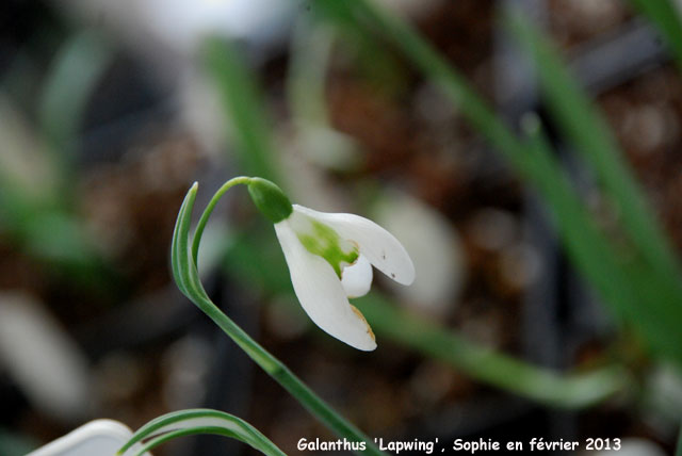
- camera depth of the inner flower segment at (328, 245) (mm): 144
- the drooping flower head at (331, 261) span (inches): 1
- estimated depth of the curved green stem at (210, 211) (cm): 14
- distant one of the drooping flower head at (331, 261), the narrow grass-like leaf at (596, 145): narrow grass-like leaf
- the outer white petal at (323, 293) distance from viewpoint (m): 0.14
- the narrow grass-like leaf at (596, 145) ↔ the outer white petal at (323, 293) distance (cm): 10
